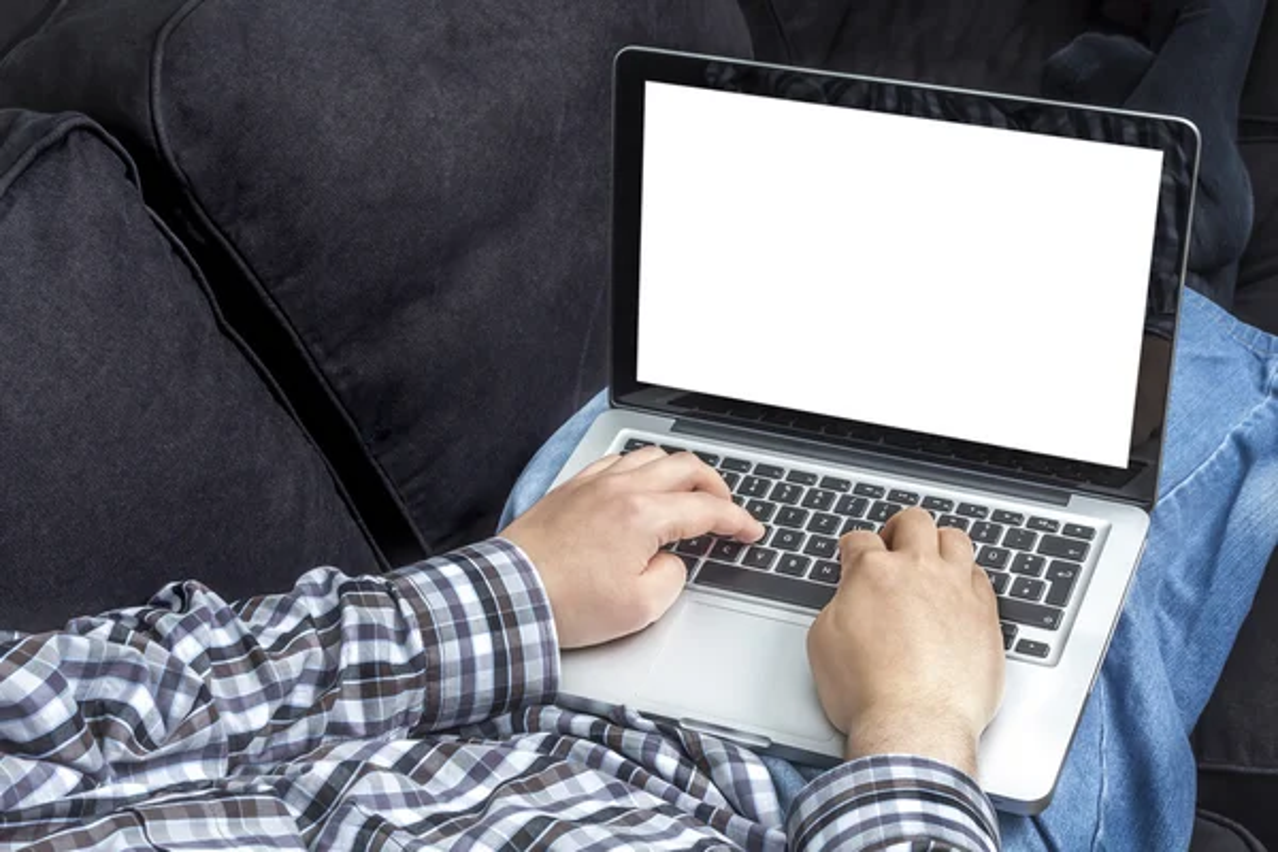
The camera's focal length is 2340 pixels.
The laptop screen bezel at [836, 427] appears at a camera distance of 1.327 metres.
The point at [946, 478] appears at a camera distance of 1.310 metres.
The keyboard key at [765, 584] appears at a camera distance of 1.253 metres.
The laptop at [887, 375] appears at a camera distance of 1.305 metres.
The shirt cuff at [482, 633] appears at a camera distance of 1.170 metres.
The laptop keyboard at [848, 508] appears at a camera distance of 1.296 metres.
